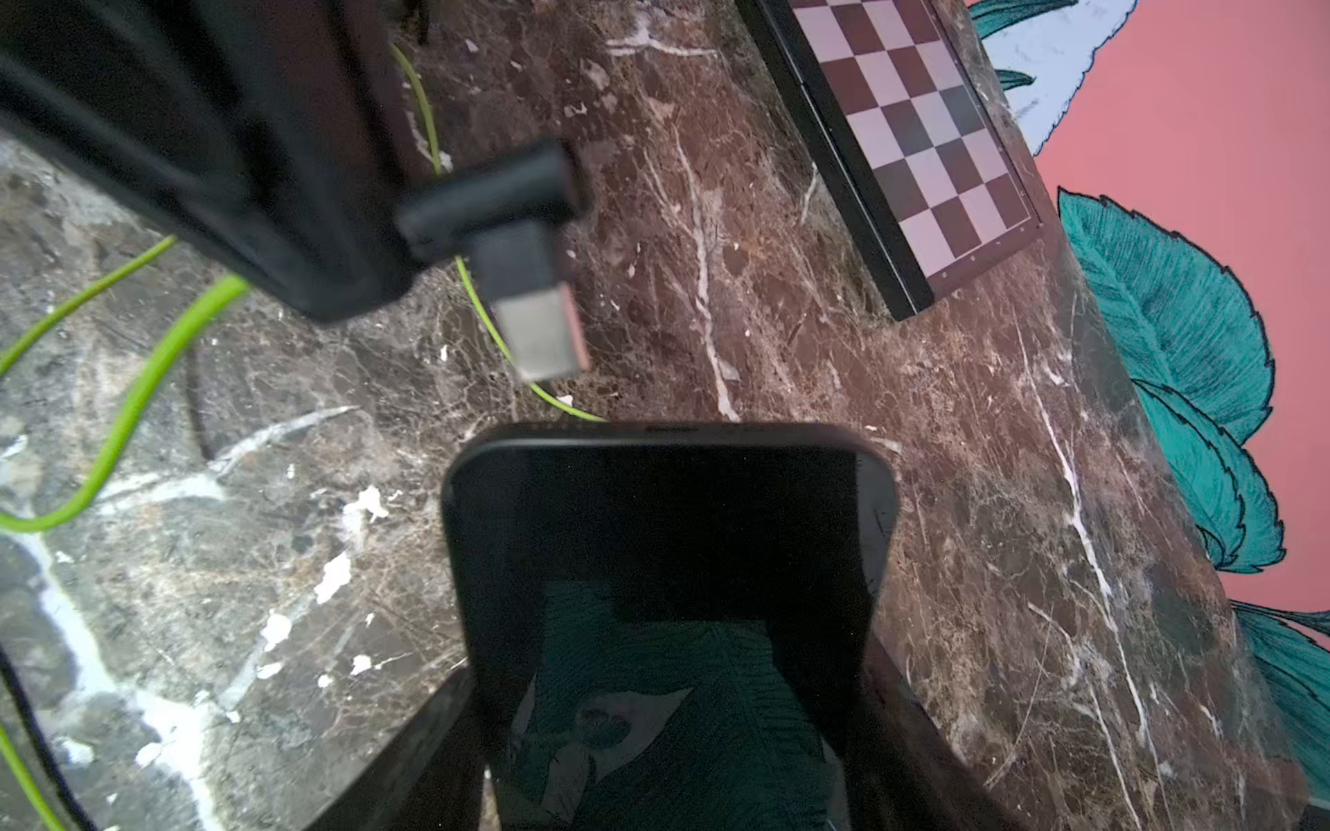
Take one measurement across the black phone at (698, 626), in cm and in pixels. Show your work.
True size ≈ 6.6 cm
Endpoints: (462, 626), (870, 626)
Size in the image = 870 - 462 = 408 px
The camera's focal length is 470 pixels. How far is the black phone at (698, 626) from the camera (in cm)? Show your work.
Distance from the camera = focal length · true size / size in the image = 470 · 6.6 / 408 = 7.6 cm
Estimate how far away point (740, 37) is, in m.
0.283
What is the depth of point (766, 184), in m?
0.268
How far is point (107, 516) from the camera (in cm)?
13.8
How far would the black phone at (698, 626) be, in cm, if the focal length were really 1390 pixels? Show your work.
Distance from the camera = focal length · true size / size in the image = 1390 · 6.6 / 408 = 22.5 cm
